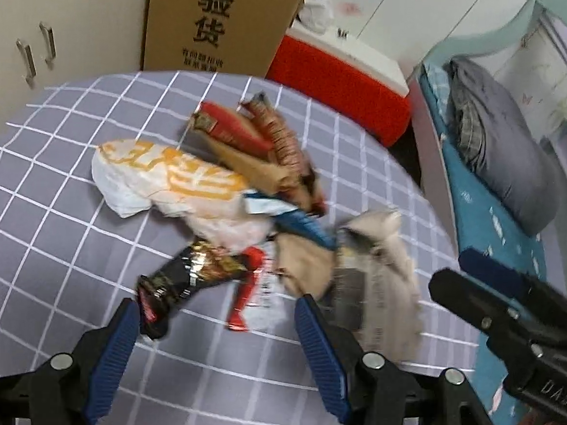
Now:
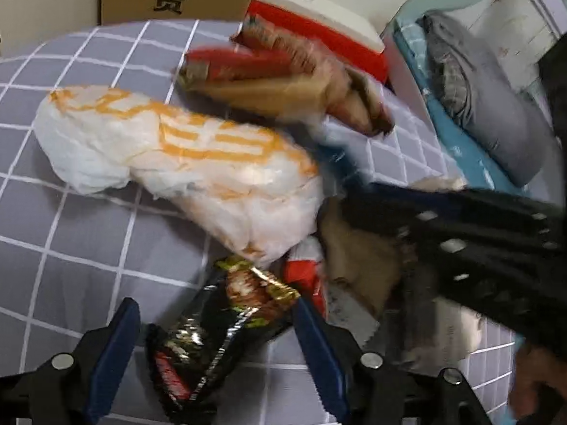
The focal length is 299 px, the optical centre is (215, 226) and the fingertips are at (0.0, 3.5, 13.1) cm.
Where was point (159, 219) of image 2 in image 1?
[168, 227]
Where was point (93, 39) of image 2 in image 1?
[135, 83]
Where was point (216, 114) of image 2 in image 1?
[210, 160]
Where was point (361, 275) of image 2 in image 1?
[304, 272]
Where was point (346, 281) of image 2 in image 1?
[288, 273]
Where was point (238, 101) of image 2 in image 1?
[226, 159]
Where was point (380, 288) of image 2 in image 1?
[317, 282]
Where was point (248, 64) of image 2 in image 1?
[240, 138]
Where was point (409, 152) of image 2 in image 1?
[375, 190]
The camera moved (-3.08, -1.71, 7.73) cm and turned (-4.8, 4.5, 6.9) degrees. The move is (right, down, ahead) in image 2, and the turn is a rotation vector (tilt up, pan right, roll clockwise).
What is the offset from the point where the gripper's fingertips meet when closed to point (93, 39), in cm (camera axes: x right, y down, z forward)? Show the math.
Match in image 1: (135, 83)
Lens distortion: too large to triangulate
Depth ≈ 18.1 cm
Right of the camera ≈ -9.3 cm
Down from the camera ≈ -14.3 cm
From the fingertips = (right, down, depth) - fingertips = (-9.3, -14.3, 18.1) - (0.0, 3.5, 13.1) = (-9.3, -17.8, 5.0) cm
Between the fingers? no
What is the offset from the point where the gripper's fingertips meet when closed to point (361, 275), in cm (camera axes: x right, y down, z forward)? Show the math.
Match in image 1: (304, 272)
Lens distortion: too large to triangulate
Depth ≈ 14.4 cm
Right of the camera ≈ 7.7 cm
Down from the camera ≈ 2.6 cm
From the fingertips = (right, down, depth) - fingertips = (7.7, 2.6, 14.4) - (0.0, 3.5, 13.1) = (7.7, -0.9, 1.3) cm
Between the fingers? no
